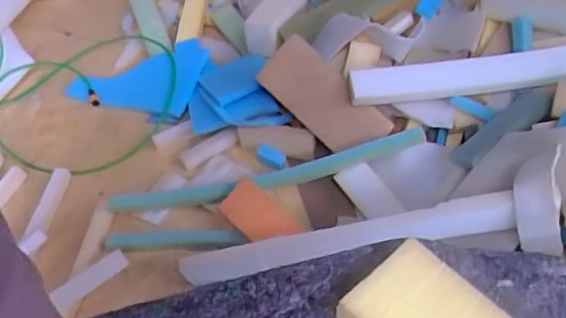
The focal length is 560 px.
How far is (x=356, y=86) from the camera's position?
48.37 inches

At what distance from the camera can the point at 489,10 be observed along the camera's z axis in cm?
128.1

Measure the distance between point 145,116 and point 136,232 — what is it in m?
0.366

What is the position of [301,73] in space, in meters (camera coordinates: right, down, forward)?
(0.042, -0.195, 1.279)

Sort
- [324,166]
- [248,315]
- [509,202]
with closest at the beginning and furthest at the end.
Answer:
[248,315], [509,202], [324,166]

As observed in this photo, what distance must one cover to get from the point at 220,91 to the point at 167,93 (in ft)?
0.607

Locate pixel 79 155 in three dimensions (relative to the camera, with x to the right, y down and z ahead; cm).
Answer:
(-55.3, -1.0, 151.6)

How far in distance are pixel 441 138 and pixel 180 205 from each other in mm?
631

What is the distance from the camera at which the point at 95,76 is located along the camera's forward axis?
65.36 inches

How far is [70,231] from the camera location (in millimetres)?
1400

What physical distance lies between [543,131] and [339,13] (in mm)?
510

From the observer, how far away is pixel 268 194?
1316 mm

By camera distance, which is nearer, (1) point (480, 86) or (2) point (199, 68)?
(1) point (480, 86)

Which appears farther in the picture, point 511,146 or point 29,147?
point 29,147

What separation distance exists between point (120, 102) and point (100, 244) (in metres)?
0.449

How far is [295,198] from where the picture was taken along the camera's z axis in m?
1.313

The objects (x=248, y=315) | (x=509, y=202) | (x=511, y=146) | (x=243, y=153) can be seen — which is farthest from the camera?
(x=243, y=153)

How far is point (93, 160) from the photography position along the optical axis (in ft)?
4.900

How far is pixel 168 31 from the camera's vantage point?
1.717m

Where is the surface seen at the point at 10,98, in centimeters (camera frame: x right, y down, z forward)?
(-80.6, -17.8, 165.3)

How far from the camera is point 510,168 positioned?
112.5 centimetres

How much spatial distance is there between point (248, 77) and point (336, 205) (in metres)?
0.380

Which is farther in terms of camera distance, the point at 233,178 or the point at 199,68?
the point at 199,68
